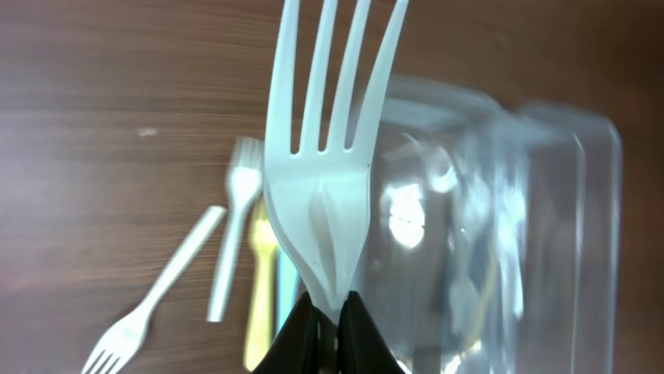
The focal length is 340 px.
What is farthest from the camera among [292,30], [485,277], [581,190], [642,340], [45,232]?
[642,340]

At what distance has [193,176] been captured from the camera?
296mm

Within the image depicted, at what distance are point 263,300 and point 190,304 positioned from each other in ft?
0.203

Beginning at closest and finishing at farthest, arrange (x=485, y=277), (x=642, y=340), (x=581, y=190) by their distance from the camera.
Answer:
(x=485, y=277)
(x=581, y=190)
(x=642, y=340)

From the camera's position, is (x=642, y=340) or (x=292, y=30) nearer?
(x=292, y=30)

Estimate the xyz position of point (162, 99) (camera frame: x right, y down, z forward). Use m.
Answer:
(-0.147, -0.076, 0.289)

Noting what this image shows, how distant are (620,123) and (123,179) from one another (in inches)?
25.08

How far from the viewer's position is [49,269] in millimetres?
259

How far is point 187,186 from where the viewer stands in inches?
11.57

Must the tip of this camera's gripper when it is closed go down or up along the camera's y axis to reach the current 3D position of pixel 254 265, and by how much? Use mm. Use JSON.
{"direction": "down", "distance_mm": 38}

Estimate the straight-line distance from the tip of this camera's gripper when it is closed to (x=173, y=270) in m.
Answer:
0.237

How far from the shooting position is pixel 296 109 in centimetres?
32.3

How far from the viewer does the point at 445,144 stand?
1.255ft

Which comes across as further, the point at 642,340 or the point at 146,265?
the point at 642,340

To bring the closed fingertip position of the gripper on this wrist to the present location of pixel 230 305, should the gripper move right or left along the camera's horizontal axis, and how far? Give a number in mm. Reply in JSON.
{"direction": "left", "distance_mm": 90}

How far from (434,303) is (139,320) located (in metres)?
0.289

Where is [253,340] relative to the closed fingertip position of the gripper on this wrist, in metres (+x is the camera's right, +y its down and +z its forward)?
(-0.070, 0.103, 0.206)

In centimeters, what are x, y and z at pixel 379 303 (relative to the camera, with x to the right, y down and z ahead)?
(4.9, 12.1, 35.0)

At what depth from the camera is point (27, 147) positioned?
10.13 inches

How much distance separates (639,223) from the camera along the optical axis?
0.493 meters

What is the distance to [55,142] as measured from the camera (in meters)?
0.263

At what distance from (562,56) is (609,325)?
37.8cm

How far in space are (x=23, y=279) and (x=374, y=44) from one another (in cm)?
37.3

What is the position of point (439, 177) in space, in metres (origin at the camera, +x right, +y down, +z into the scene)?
(0.120, -0.012, 0.379)

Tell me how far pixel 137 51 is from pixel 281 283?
239 mm

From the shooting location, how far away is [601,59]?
47.8cm
